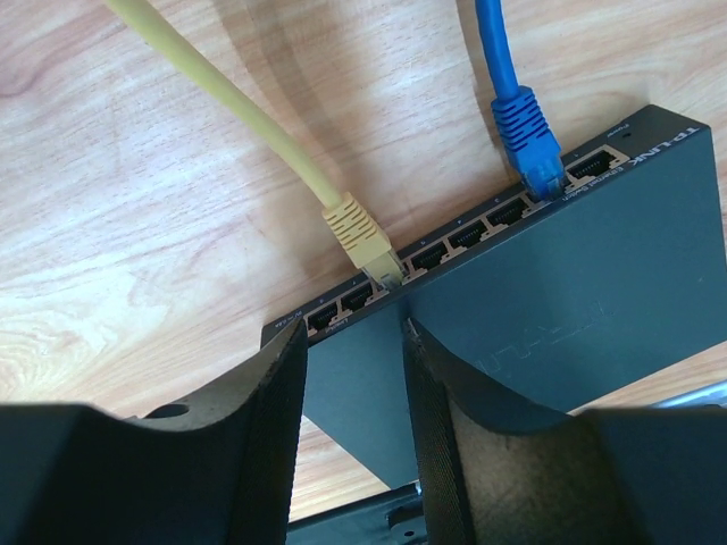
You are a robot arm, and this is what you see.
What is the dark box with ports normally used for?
Connecting devices to a wired network.
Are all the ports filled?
No, several of the ports are empty.
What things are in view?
A network switch, two network cables, gripper fingers and a wooden surface.
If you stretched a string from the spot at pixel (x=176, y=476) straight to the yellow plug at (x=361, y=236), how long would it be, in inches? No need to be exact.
4 inches.
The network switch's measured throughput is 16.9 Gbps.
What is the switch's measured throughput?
16.9 Gbps
